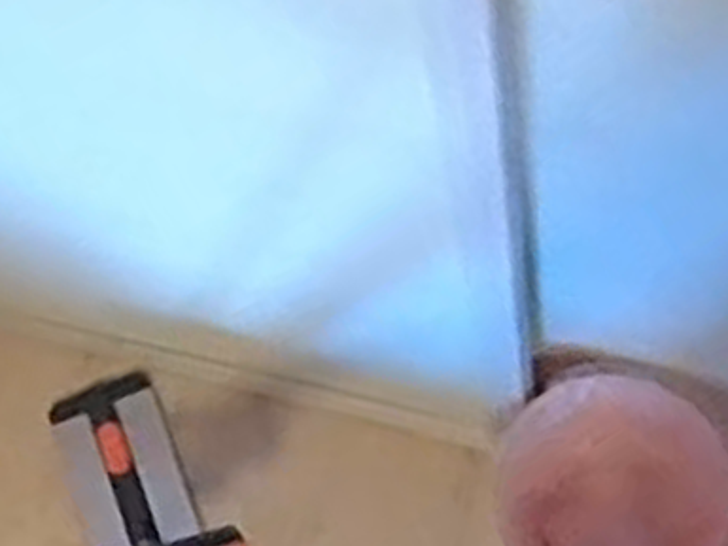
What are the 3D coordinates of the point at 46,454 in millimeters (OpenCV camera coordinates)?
(-356, 209, 1614)

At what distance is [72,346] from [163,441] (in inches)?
5.93

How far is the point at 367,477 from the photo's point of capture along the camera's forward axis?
1.554 metres

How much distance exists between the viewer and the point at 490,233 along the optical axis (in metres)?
0.984

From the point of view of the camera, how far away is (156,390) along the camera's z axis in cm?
162.7

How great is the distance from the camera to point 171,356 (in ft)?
5.315

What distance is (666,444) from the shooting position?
134.2 cm

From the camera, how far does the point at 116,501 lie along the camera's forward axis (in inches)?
62.21

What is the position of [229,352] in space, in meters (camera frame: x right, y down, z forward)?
(-0.150, 0.093, 1.608)

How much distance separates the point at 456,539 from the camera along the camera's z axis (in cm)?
151.7

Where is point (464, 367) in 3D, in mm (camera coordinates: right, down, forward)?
(97, 90, 1298)

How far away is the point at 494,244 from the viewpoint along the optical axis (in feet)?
3.285

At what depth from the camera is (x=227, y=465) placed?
1594 mm
